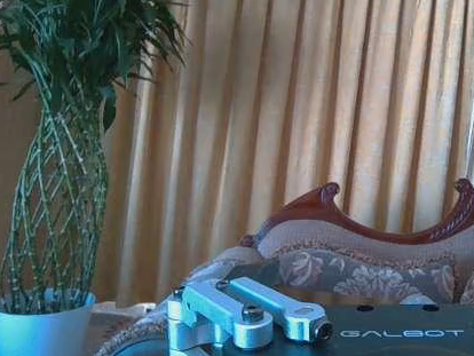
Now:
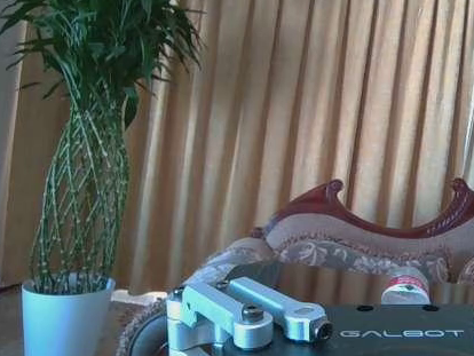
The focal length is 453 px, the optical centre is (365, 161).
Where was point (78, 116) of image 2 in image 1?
[50, 118]
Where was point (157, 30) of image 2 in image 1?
[135, 24]
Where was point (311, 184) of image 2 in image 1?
[306, 188]
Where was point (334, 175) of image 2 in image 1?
[330, 178]
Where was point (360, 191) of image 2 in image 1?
[357, 195]
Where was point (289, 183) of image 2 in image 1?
[282, 187]
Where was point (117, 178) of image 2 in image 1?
[95, 185]
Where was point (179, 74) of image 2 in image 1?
[163, 74]
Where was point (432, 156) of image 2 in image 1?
[433, 155]
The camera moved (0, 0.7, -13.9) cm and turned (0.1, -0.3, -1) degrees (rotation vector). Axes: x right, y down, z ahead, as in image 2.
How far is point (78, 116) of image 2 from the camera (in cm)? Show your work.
In image 1: (50, 118)
Lens distortion: small
Without the rotation = (50, 118) rotated by (-0.1, 0.3, 1) degrees = (54, 114)
Parallax in x = 54 - 78 = -24 px
Pixels from centre = 54 - 365 = -311 px
Depth = (focal length × move right - pixels from centre × move ahead) / parallax = (453 × 0 - (-311) × (-13.9)) / (-24) = (0 - 4322.9) / (-24) = -4322.9 / (-24) = 180.1 cm
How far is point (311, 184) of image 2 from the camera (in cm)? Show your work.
In image 1: (306, 188)
Lens distortion: small
Without the rotation = (306, 188) rotated by (-0.1, 0.3, 1) degrees = (308, 188)
Parallax in y = 188 - 184 = 4 px, too small to triangulate
Depth by eye ≈ 255.3 cm
